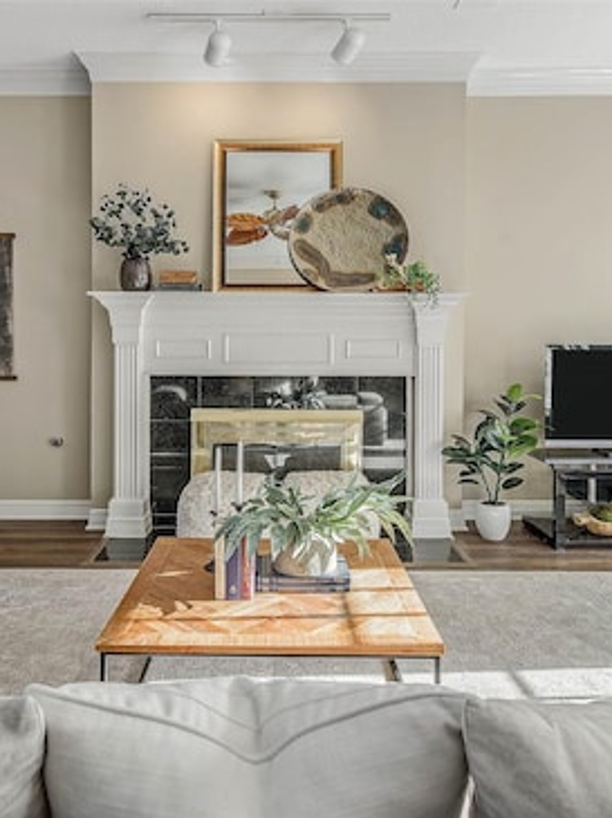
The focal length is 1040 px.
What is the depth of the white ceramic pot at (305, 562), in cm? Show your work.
Edges: (273, 561), (338, 559)
Physical span ≈ 19.5 cm
Span in pixels = √((338 − 273)² + (561 − 559)²) = 65 px
Depth = focal length × physical span / span in pixels = 1040 × 19.5 / 65 = 312.0 cm
